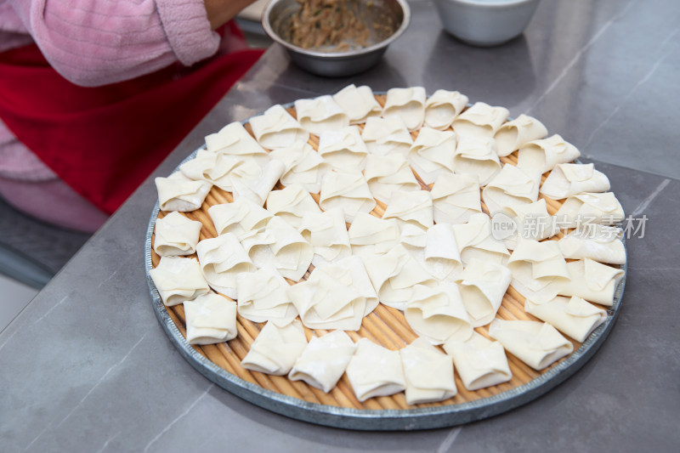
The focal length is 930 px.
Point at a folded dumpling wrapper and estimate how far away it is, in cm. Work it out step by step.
Pixel: (531, 342)
Endpoints: (489, 328), (570, 353)
Size in the image = √((570 − 489)² + (353 − 328)²) = 85 px
Actual size ≈ 7.0 cm
Depth = focal length × actual size ÷ size in the image = 930 × 7.0 ÷ 85 = 76.6 cm
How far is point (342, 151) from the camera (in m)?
0.95
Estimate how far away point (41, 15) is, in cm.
95.4
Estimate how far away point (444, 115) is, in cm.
99.4
